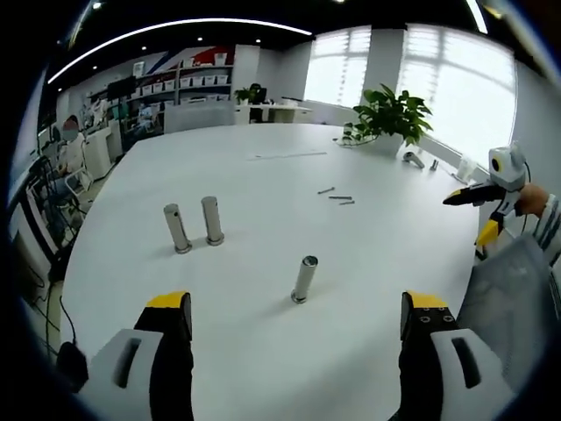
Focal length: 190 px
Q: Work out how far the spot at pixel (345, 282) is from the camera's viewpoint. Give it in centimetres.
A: 21.0
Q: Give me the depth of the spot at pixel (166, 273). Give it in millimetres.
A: 179
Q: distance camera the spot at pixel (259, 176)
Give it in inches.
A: 16.1
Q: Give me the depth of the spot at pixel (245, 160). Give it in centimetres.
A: 48.9
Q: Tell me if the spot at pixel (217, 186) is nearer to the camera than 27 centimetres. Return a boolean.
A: false
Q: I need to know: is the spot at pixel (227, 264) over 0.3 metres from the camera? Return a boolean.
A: false
